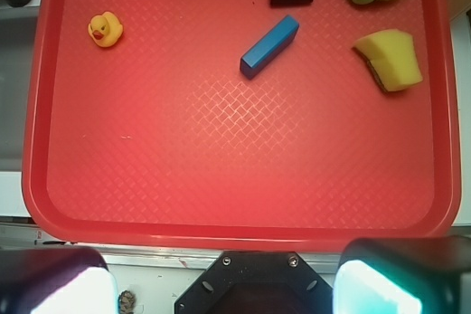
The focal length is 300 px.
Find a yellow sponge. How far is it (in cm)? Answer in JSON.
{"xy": [390, 59], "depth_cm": 25.7}
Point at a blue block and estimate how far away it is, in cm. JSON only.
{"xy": [268, 46], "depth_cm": 26.2}
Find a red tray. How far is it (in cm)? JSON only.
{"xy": [240, 232], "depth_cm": 27.2}
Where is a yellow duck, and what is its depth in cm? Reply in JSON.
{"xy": [106, 28], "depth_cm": 28.2}
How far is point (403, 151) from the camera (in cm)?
27.7
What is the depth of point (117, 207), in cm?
28.4
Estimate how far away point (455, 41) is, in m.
0.291
